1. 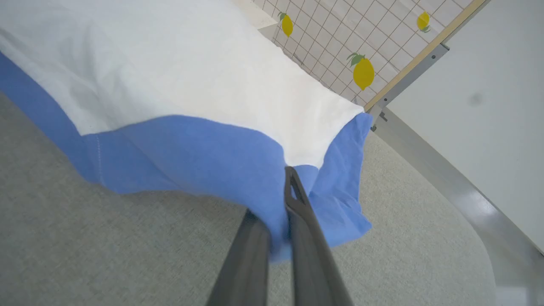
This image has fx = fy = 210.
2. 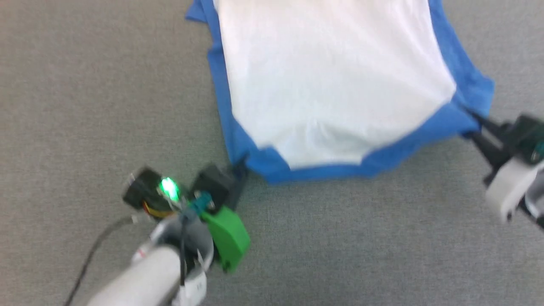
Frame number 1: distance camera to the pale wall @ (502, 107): 65.8 cm
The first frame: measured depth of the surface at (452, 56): 67.0 cm
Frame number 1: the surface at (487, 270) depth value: 26.5 cm
